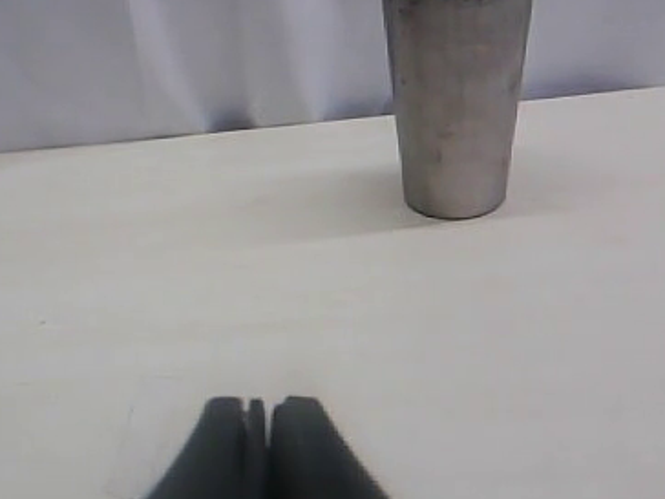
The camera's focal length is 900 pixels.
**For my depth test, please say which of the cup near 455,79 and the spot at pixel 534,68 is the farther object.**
The spot at pixel 534,68.

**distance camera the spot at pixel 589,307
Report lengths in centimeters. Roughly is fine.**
46cm.

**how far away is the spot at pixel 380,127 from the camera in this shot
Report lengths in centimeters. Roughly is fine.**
67cm.

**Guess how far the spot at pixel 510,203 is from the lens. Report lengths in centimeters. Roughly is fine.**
56cm.

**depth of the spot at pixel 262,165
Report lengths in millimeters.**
634mm.

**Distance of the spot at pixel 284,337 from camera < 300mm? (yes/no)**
No.

